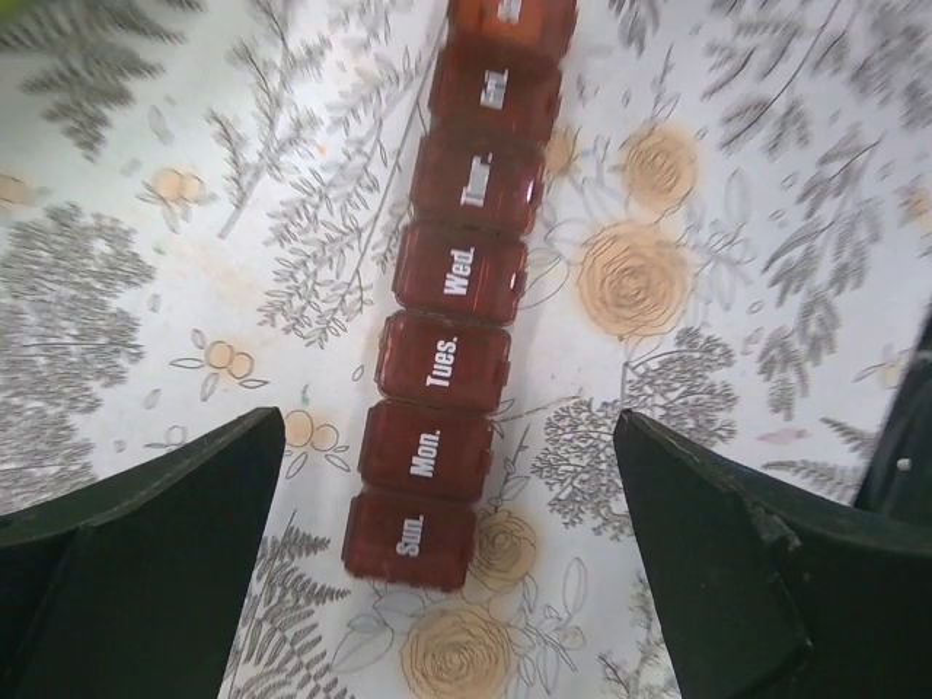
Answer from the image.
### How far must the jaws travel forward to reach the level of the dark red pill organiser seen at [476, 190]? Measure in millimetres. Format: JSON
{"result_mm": 70}

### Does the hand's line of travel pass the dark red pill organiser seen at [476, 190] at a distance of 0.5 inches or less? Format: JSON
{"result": false}

